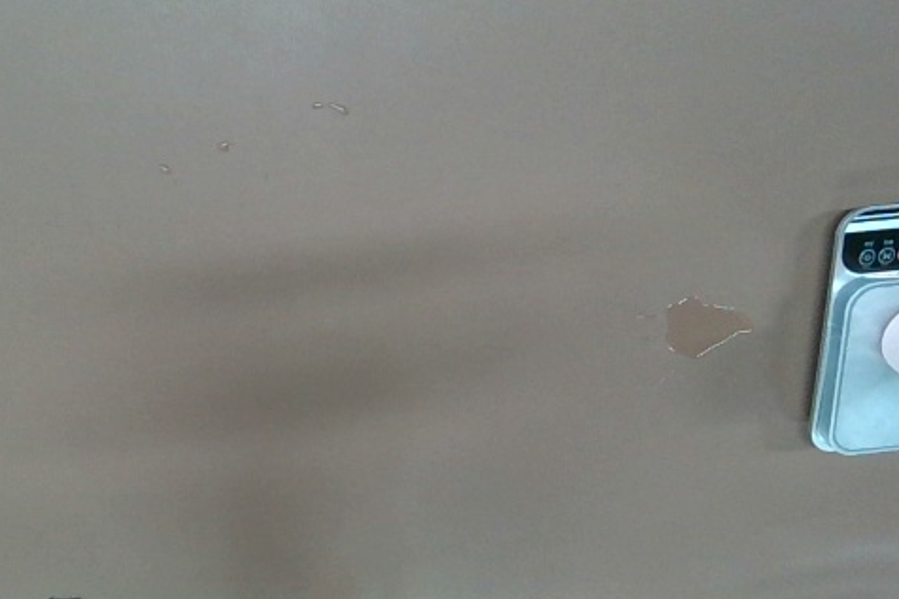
Check whether the width of the spill @ x=697, y=325 is under 20 millimetres.
A: No B: Yes
A: No
Find the real distance, not the image one, between the spill @ x=697, y=325 and the scale @ x=882, y=363.
A: 141 millimetres B: 620 millimetres C: 295 millimetres D: 67 millimetres
A: 141 millimetres
